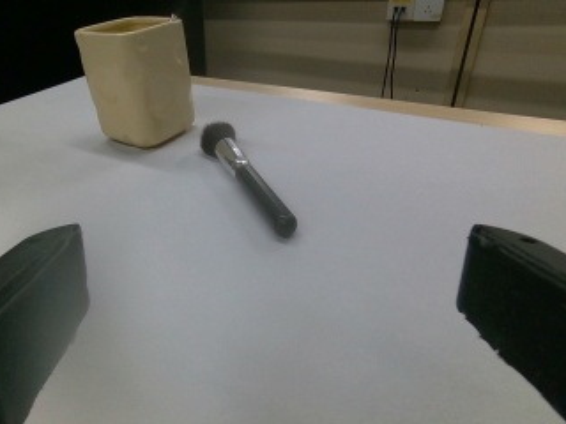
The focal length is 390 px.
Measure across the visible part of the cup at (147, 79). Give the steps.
Real size ≈ 9.5 cm
Opposite edges: (91, 91), (188, 72)
Size in pixels = √((188 − 91)² + (91 − 72)²) = 99 px
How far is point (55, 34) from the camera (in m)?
0.81
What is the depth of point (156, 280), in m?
0.23
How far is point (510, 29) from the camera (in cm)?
118.2
